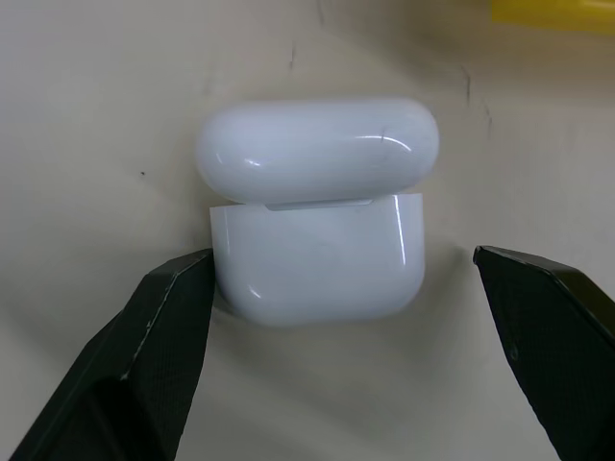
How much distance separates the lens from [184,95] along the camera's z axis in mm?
101

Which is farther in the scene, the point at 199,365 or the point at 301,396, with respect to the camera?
the point at 301,396

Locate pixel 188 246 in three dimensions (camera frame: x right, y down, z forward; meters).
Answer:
(-0.031, 0.003, 0.103)

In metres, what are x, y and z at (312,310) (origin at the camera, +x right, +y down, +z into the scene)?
(0.002, 0.017, 0.086)

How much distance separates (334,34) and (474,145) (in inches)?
1.99

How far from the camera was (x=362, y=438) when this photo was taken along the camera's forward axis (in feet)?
0.345

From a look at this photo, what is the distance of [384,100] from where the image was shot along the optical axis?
0.261ft

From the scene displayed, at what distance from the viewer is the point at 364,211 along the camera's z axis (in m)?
0.086

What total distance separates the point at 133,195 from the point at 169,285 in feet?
0.148

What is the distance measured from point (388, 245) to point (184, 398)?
53 millimetres

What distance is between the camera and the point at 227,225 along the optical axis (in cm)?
8.7

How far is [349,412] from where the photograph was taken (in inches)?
4.16

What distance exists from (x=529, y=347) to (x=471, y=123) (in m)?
0.064

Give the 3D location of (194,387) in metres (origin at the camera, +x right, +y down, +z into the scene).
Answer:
(-0.022, 0.031, 0.078)

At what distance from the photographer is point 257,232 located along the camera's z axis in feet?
0.280

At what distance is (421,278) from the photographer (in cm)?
9.1

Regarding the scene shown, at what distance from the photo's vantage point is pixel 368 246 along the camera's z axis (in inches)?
3.38

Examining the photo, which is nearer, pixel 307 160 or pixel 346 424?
pixel 307 160

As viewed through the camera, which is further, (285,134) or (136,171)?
(136,171)

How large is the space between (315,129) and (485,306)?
0.070m

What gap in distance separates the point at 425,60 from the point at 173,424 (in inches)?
4.28
